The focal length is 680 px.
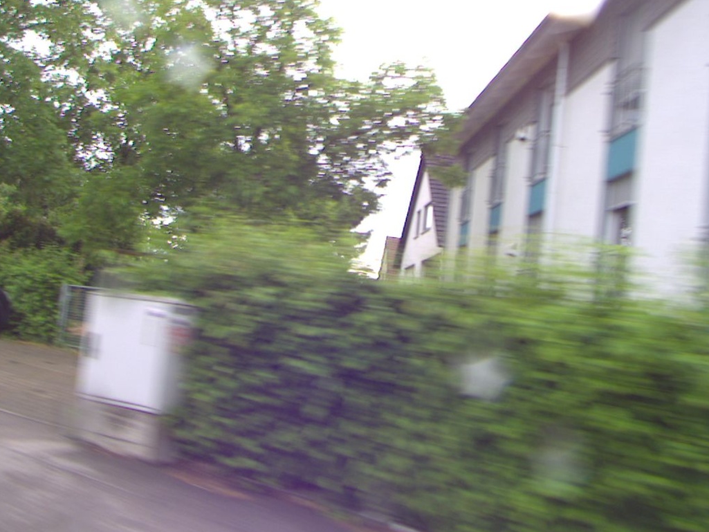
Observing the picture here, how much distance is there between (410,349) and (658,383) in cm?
151

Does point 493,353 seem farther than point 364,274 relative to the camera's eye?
No

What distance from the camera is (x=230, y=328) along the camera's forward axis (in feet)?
16.7

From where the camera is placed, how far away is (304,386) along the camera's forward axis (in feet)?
16.3

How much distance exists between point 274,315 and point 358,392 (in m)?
0.84

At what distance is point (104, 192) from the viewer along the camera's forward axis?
16.3m

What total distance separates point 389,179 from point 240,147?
381cm

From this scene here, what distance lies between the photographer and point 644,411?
3959mm

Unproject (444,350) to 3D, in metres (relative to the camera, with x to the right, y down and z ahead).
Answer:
(0.58, 0.52, 4.40)

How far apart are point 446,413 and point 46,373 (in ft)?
23.5

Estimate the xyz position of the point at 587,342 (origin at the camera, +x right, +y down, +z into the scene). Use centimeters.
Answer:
(141, 45, 418)

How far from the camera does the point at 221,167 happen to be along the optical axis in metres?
15.5

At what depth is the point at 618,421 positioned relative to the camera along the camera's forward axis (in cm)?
380

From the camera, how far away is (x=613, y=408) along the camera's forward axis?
383cm

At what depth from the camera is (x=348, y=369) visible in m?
4.84

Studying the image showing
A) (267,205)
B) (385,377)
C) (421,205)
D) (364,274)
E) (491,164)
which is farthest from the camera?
(421,205)

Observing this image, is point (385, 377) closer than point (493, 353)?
No

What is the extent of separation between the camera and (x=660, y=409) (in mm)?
3979

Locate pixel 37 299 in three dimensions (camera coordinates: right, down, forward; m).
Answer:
(-6.72, 0.68, 14.15)

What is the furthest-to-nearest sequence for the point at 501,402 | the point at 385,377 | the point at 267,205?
the point at 267,205
the point at 385,377
the point at 501,402

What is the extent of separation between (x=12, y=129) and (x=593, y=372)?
702 inches

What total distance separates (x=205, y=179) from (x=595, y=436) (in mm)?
14354

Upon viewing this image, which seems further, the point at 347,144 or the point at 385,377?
the point at 347,144
